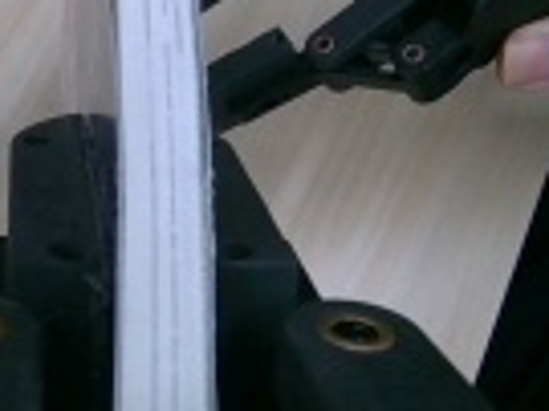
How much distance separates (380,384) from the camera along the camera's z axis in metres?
0.073

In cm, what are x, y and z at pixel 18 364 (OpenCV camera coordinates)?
(-2.0, 1.3, 6.8)

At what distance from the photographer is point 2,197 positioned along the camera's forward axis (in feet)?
1.045

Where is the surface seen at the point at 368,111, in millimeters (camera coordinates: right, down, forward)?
(34, -37, 369)

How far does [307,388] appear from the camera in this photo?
2.89 inches

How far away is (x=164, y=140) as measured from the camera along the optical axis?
0.073m

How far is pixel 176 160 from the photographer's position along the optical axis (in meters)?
0.073

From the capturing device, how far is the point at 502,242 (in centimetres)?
37.0

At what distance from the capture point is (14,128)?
327mm

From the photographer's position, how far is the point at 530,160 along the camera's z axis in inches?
15.06

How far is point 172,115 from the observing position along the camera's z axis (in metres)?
0.073
